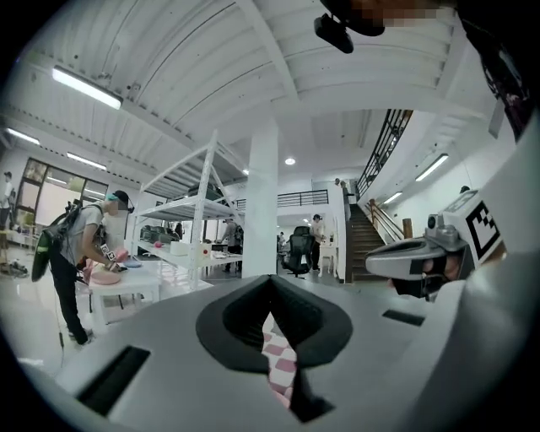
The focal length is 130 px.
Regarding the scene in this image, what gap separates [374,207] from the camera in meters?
3.685

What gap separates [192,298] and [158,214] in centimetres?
187.3

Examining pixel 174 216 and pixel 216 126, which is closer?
pixel 174 216

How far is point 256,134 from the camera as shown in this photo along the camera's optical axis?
4.303ft

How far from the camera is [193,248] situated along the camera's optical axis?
2.238ft

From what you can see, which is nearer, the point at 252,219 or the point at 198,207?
the point at 198,207

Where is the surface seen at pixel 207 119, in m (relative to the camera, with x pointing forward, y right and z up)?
(1.608, -0.942, 1.472)

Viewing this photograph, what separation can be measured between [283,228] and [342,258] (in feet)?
13.134

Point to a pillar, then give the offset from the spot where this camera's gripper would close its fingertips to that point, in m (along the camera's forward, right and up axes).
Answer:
[264, 203], offset (0.962, -0.035, 0.137)

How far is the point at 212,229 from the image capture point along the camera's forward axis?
6.222 meters

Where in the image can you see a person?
[80,253]

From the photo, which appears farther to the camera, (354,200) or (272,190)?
(354,200)

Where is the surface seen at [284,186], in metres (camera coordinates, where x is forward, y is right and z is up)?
(6.964, 0.952, 1.541)

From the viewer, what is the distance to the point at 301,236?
2145mm

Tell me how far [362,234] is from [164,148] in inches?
223.55

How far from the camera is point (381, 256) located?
0.430ft

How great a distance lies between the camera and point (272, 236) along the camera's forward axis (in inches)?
44.67

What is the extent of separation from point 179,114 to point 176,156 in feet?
4.212

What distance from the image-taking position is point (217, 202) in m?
1.008
